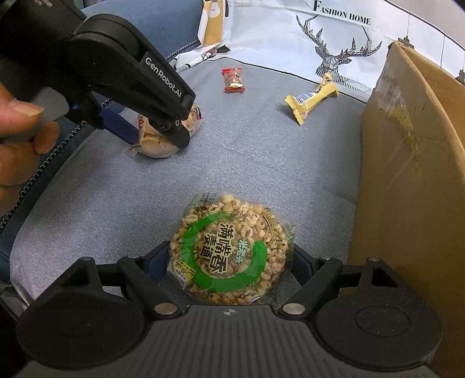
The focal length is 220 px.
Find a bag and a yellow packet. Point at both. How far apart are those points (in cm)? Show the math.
Bag: at (231, 248), depth ≈ 10.8 cm
Yellow packet: at (302, 104), depth ≈ 24.1 cm
Gap in the image plane ≈ 16.5 cm
Depth gap = 24.1 - 10.8 = 13.3 cm
Distance = √(gap in the image plane² + depth gap²) = √(16.5² + 13.3²) = 21.2 cm
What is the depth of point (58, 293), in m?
0.05
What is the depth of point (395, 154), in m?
0.12
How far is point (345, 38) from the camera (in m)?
0.32
